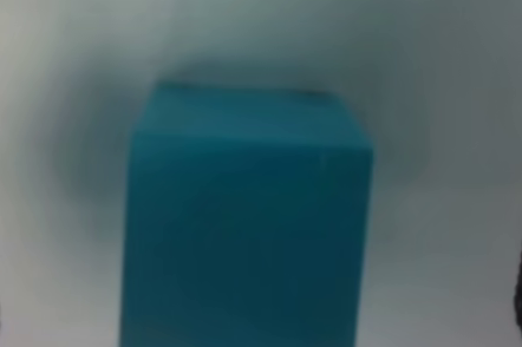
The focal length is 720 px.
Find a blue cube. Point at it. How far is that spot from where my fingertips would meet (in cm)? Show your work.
Where the fingertips would meet: pixel (239, 249), depth: about 12.0 cm
Blue cube: pixel (245, 224), depth: about 11.5 cm
Ahead = object depth - fingertip depth = 11.5 - 12.0 = -0.5 cm
Right of the fingertips: about 0.1 cm
Down from the fingertips: about -0.5 cm
Straight-line distance = sqrt(ahead^2 + right^2 + down^2) = sqrt((-0.5)^2 + 0.1^2 + (-0.5)^2) = 0.7 cm
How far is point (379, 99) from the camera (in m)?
0.154
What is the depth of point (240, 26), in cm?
15.0
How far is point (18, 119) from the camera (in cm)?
15.1
